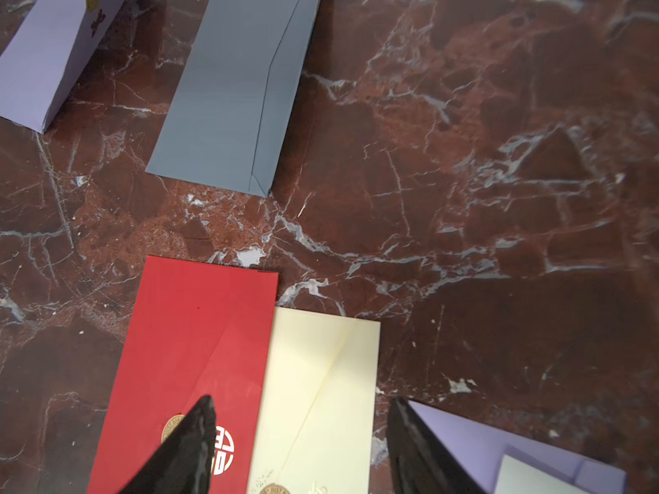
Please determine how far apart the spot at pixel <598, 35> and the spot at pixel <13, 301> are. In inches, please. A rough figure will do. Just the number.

20

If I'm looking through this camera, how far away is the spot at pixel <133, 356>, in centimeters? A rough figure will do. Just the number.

19

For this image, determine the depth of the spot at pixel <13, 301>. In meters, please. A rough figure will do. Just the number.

0.20

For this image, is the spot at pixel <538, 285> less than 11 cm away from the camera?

No.

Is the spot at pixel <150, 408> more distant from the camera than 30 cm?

No.

